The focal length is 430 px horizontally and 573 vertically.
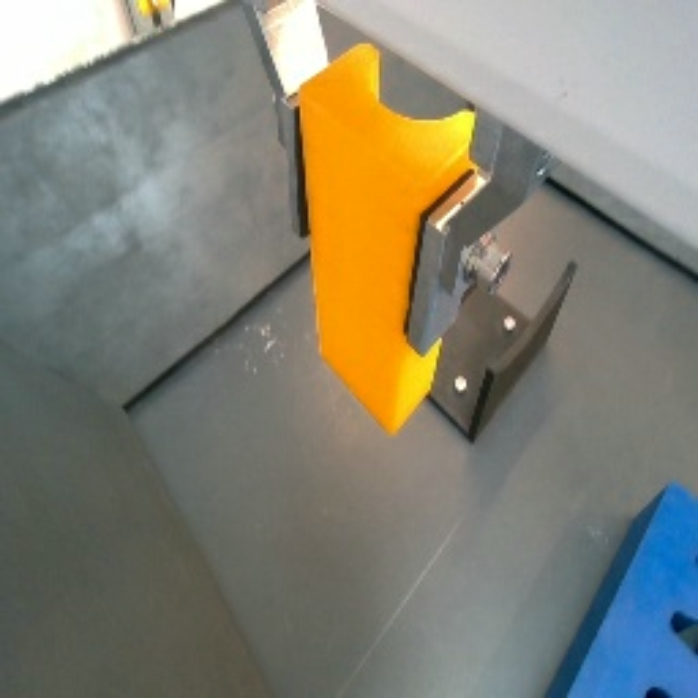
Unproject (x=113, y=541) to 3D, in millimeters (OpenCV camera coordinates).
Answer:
(-147, 91, 272)

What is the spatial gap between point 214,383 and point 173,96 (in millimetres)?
207

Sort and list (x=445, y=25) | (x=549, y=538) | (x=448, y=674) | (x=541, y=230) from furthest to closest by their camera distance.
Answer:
(x=541, y=230)
(x=549, y=538)
(x=448, y=674)
(x=445, y=25)

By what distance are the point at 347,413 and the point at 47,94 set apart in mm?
325

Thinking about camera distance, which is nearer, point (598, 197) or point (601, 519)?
point (601, 519)

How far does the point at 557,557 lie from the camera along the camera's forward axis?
31.1cm

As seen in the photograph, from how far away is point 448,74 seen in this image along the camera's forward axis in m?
0.08

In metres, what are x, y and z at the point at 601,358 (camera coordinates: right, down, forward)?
(0.243, 0.005, 0.396)

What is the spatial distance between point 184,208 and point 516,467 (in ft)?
1.12

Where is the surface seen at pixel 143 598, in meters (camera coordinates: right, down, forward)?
(-0.121, 0.113, 0.258)

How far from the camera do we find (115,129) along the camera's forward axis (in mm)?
376

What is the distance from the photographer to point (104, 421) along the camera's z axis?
0.34 meters

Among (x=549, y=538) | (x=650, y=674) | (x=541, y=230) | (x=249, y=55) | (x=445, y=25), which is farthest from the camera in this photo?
(x=541, y=230)

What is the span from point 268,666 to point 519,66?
29.8cm

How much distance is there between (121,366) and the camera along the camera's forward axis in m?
0.37

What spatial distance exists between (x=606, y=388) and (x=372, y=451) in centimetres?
21.7

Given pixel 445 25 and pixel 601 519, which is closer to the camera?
pixel 445 25

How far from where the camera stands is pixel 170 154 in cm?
39.7

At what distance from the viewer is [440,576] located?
1.010 ft

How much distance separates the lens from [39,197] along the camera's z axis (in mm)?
348

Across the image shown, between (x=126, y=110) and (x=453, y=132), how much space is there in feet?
1.21

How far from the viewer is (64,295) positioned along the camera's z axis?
354mm

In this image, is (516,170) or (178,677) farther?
(178,677)
